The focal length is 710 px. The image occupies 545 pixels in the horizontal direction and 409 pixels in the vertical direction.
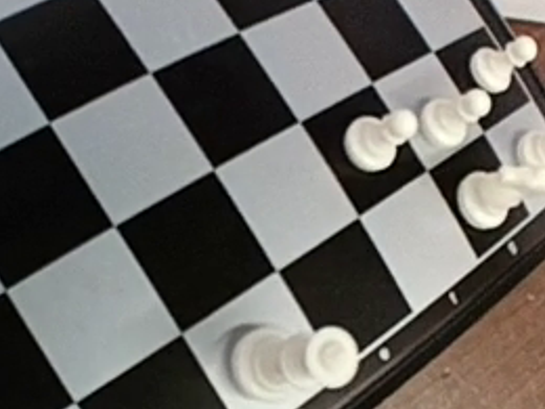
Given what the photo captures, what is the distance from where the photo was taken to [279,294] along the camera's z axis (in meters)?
0.186

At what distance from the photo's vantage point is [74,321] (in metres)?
0.162

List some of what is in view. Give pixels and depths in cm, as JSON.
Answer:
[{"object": "board", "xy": [34, 154], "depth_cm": 17.0}]

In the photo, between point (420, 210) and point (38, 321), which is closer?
point (38, 321)

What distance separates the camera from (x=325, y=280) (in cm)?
19.3

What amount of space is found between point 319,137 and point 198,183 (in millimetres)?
41

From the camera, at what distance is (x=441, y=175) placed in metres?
0.220

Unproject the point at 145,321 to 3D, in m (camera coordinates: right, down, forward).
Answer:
(-0.031, 0.029, 0.169)

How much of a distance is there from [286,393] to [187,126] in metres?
0.074

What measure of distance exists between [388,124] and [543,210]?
0.079m

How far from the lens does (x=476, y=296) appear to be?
0.214 meters

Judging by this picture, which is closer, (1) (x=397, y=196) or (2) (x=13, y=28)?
(2) (x=13, y=28)

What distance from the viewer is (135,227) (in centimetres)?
17.5

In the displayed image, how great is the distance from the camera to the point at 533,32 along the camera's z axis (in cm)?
28.6

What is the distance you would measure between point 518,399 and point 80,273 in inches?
6.18

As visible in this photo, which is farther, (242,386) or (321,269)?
(321,269)

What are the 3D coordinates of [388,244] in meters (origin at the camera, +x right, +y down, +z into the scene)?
(0.034, 0.011, 0.204)

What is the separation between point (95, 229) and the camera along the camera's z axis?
17.1cm
